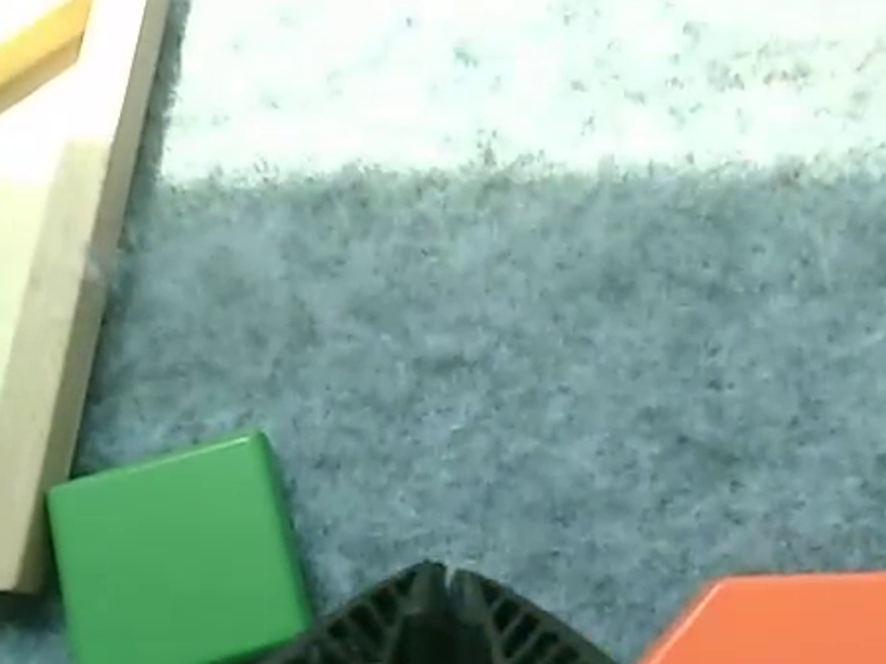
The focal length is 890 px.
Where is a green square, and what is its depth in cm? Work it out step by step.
Pixel: (170, 562)
Endpoints: (64, 600), (296, 537)
Size in pixels = √((296 − 64)² + (600 − 537)²) = 240 px
Actual size ≈ 3.6 cm
Distance from the camera = focal length × actual size / size in pixels = 890 × 3.6 / 240 = 13.3 cm
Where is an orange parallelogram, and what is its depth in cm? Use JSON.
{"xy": [831, 653], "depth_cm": 13.3}
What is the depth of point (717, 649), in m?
0.133
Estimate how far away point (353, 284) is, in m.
0.157
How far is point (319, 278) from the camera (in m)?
0.157
